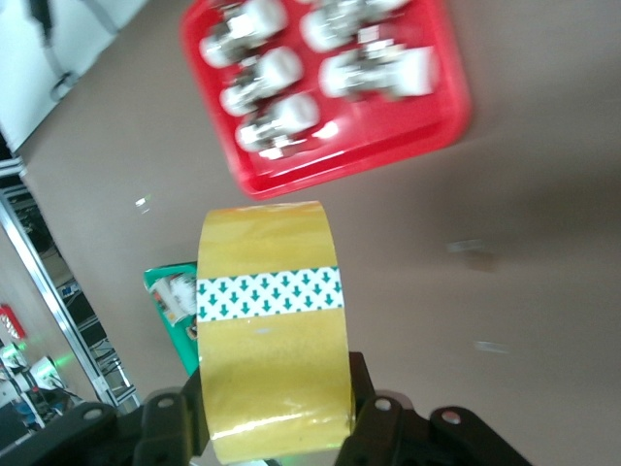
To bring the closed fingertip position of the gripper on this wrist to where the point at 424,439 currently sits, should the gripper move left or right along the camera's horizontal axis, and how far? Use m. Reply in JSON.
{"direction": "right", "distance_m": 0.042}

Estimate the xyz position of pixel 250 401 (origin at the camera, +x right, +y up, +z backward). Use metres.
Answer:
(-0.022, -0.059, -0.133)

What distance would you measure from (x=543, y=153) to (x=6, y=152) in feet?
4.858

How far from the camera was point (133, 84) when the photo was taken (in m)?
0.667

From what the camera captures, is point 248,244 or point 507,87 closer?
point 248,244

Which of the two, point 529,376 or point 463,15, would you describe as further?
point 529,376

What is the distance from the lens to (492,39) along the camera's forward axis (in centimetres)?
32.4

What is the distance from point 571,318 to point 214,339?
0.384m

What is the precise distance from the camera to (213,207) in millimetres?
663

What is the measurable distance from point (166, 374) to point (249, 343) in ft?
3.802

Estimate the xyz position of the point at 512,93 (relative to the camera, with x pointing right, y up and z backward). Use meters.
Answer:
(0.177, 0.125, -0.330)

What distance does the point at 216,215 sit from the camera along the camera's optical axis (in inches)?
6.34

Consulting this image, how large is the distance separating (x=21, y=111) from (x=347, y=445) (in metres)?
1.290

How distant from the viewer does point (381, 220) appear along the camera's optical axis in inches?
18.30

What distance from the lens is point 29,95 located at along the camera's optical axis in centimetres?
94.8

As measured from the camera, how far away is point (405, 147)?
380 millimetres

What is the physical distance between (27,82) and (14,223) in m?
1.080

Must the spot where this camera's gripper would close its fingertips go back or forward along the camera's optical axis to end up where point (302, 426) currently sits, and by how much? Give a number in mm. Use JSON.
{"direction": "back", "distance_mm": 29}

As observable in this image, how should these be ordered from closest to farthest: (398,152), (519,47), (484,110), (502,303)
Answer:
(519,47), (484,110), (398,152), (502,303)

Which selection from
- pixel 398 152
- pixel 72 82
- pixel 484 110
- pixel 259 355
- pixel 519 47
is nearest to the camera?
pixel 259 355

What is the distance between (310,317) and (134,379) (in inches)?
58.37

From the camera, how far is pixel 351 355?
0.150 m

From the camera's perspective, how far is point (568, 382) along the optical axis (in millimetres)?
402

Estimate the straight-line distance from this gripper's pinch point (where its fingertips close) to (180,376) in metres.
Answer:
1.039

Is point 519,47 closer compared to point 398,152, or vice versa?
point 519,47

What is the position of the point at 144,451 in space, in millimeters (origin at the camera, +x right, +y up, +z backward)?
(-40, -52, -89)

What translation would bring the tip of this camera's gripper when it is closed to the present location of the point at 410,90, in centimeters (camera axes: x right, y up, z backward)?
(10.0, 19.1, -17.8)
